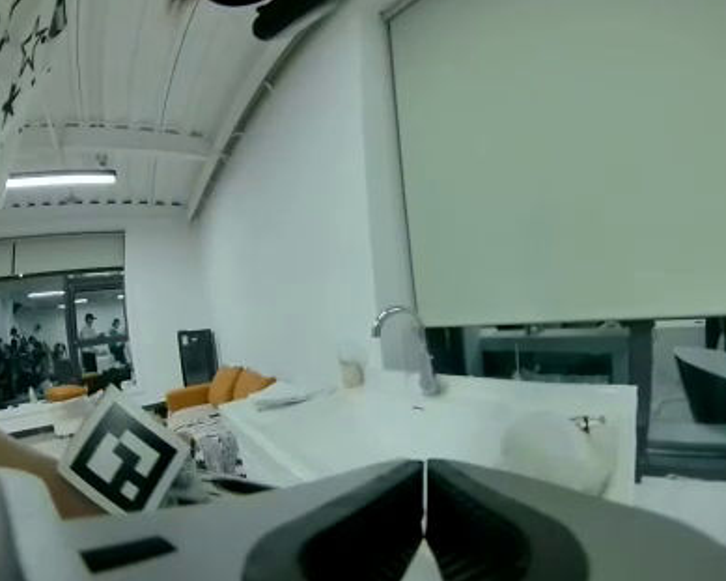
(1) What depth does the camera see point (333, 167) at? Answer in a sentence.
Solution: Point (333, 167) lies at roughly 111.3 cm from the camera.
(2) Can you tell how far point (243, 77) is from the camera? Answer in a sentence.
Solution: From the lens, point (243, 77) is about 176.2 cm away.
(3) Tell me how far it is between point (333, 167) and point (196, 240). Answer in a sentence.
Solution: Point (333, 167) and point (196, 240) are 291.7 cm apart.
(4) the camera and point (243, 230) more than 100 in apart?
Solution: no
